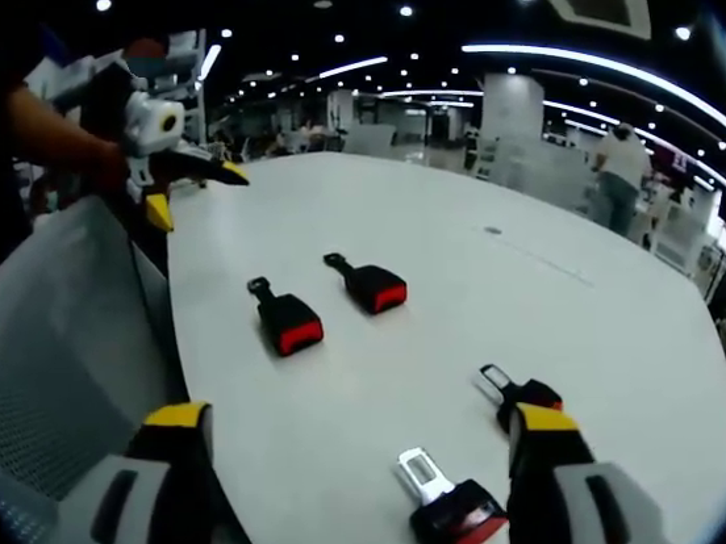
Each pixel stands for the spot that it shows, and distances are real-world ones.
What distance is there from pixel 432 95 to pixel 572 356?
628.6 centimetres

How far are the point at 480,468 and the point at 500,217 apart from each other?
642 mm

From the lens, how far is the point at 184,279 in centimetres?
36.7

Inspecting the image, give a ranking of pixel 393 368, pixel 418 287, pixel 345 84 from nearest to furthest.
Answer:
1. pixel 393 368
2. pixel 418 287
3. pixel 345 84

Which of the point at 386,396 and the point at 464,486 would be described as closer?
the point at 464,486

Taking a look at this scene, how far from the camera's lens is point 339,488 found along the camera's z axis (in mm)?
143

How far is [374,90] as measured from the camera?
17.342 feet

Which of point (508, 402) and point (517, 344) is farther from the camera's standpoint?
point (517, 344)

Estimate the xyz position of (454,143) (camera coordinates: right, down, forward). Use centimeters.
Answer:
(191.5, -267.9, 512.0)

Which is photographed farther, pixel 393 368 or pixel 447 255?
pixel 447 255

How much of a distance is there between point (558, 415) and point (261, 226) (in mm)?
575

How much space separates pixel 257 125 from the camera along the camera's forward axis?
5.303 meters

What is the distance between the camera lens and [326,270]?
0.392 metres

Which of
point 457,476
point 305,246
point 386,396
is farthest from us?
point 305,246

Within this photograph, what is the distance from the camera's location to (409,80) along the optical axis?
5.005 m

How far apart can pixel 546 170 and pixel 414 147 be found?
5133mm

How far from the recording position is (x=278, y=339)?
0.239 metres

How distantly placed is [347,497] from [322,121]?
6576mm

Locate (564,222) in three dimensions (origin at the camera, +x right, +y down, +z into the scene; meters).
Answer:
(0.635, -0.164, 0.693)

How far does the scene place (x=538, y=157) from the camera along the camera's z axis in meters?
1.024

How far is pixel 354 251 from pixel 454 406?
0.297m

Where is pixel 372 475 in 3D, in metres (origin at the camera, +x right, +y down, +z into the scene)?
(0.009, 0.138, 0.153)

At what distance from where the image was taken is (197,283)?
0.358 meters
